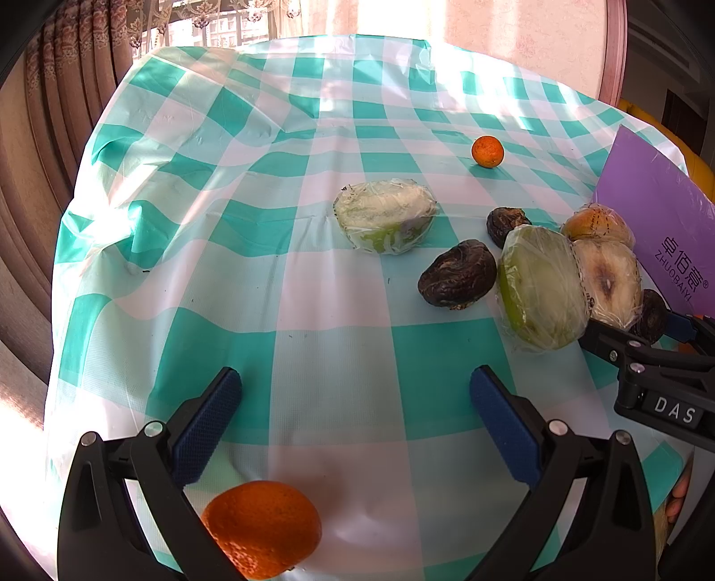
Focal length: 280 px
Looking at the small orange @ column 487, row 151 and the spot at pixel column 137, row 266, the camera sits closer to the spot at pixel column 137, row 266.
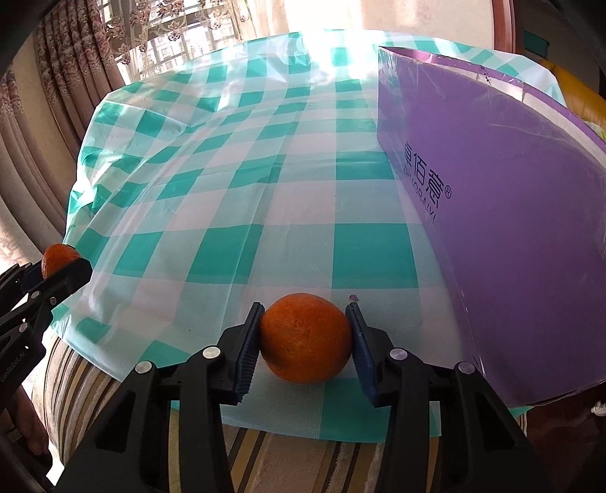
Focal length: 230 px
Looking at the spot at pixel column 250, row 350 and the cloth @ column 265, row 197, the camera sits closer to the spot at pixel column 250, row 350.
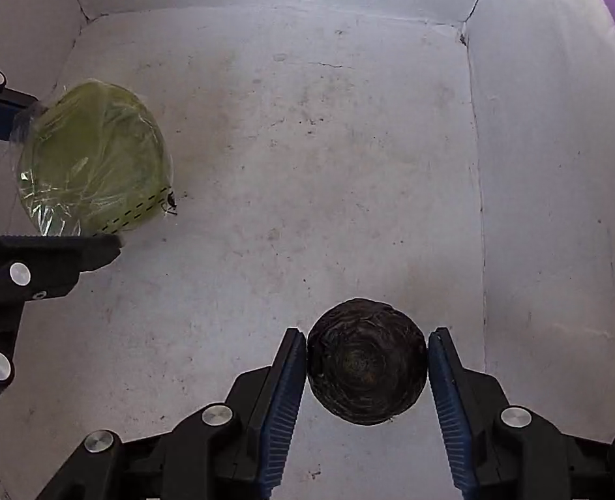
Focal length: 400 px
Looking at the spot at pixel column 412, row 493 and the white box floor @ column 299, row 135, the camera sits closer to the spot at pixel column 412, row 493.
